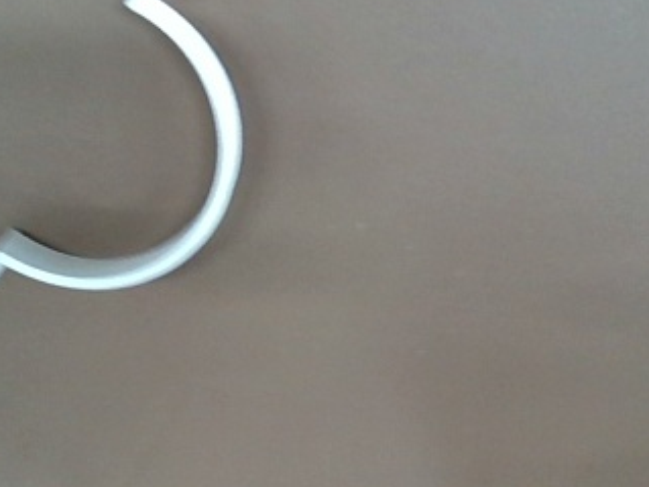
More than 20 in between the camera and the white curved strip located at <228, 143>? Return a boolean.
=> false
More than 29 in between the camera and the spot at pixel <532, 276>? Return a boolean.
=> false
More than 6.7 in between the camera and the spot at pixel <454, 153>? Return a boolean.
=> true
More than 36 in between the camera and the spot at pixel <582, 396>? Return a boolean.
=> false
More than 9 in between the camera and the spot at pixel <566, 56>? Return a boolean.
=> true
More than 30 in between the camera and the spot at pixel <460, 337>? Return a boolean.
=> false
